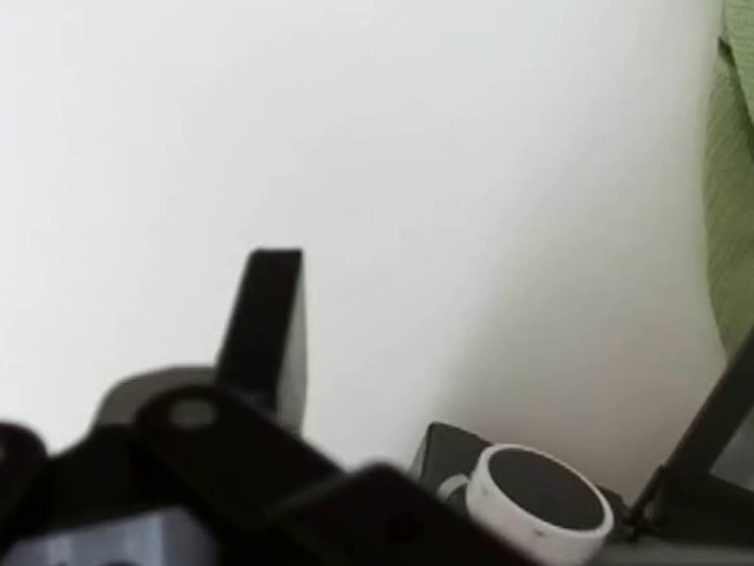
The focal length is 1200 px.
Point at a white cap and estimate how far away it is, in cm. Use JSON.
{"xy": [532, 498], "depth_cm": 33.7}
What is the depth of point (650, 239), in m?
0.401
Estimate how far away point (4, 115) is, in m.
0.407
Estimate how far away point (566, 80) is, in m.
0.393
